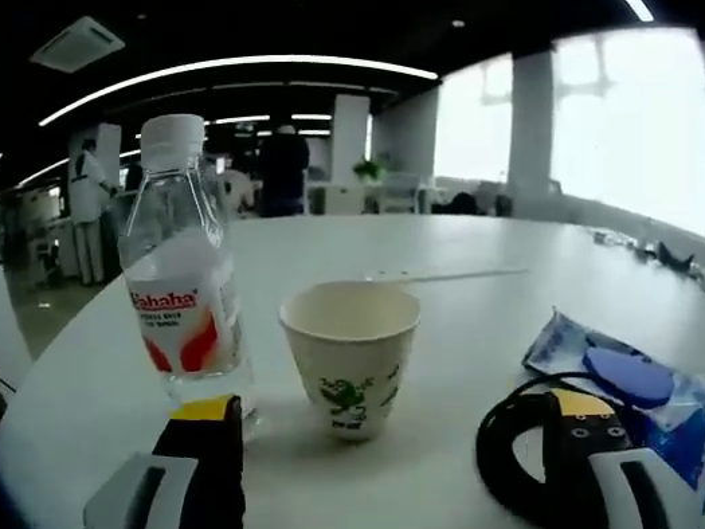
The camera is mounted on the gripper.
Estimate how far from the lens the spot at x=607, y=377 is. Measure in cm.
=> 15.0
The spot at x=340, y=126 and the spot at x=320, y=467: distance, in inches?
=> 230.6
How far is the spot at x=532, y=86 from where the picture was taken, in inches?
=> 86.2
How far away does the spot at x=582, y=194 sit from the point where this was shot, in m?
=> 1.913
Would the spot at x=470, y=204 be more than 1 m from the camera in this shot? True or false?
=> true
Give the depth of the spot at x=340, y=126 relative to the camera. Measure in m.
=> 5.239
